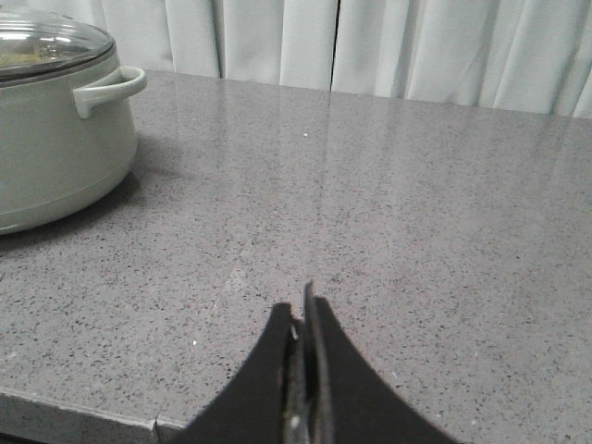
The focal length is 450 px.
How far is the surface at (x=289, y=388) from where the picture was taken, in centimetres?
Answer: About 8.2 cm.
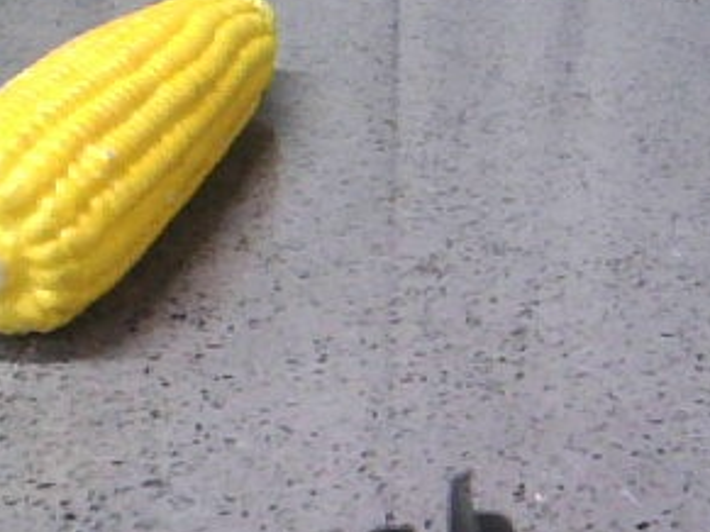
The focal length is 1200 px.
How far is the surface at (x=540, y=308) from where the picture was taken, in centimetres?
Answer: About 28.9 cm.
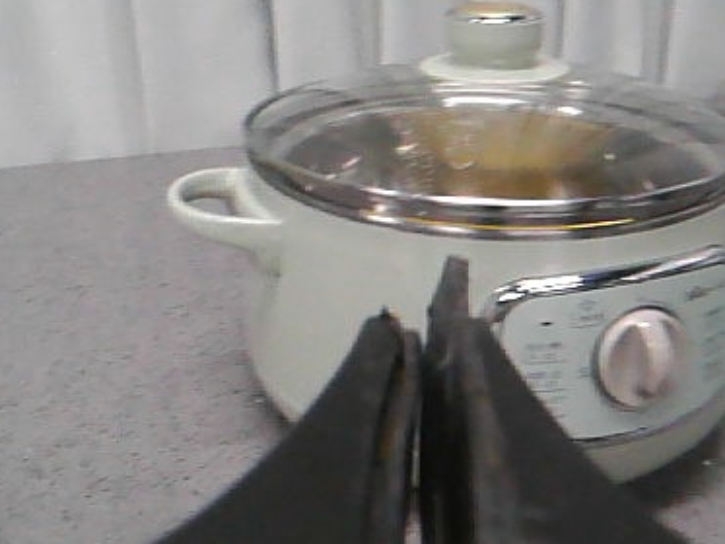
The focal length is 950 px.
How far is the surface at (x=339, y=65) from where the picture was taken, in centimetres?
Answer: About 85.8 cm.
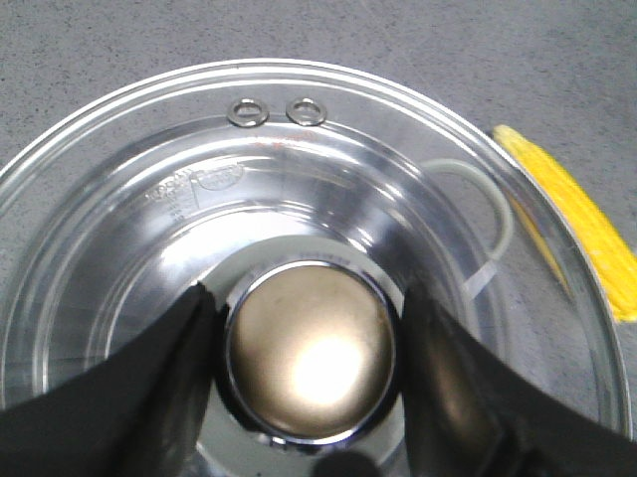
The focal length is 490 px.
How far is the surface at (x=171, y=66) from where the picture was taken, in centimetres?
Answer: About 44.5 cm.
